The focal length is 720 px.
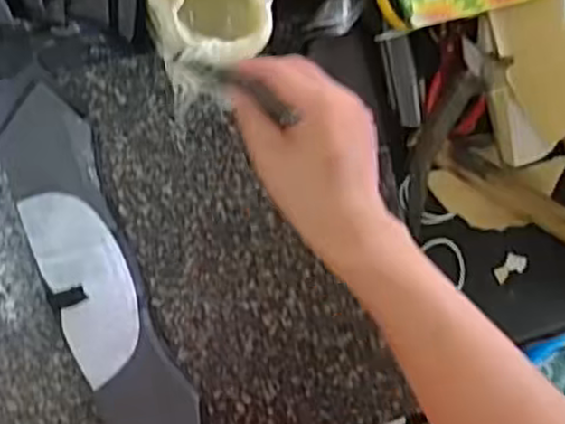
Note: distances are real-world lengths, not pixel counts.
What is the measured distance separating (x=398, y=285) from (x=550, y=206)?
300 millimetres

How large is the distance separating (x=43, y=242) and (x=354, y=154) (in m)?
0.244

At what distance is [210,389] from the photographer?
0.581 metres

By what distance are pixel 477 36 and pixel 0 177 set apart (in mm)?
408

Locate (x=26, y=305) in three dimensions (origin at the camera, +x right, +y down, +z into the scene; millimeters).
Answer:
(-196, 71, 533)

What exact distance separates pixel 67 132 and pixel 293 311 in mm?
232

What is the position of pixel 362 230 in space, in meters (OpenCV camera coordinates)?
(0.042, 0.009, 0.409)

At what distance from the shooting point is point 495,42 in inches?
23.60

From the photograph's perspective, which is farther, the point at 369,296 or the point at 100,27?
the point at 100,27

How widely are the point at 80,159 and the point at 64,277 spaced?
0.296 ft

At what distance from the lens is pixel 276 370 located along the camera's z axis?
0.597 metres

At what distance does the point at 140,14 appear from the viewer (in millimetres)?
531

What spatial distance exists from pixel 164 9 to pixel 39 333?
0.263 meters

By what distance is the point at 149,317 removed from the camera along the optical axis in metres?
0.555

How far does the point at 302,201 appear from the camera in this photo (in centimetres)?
41.5

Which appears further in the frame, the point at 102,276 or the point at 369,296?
the point at 102,276

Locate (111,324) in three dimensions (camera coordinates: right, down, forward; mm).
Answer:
(-129, 83, 533)

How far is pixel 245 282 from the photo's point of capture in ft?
1.921

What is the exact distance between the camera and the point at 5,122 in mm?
515

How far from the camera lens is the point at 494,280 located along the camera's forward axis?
668 millimetres
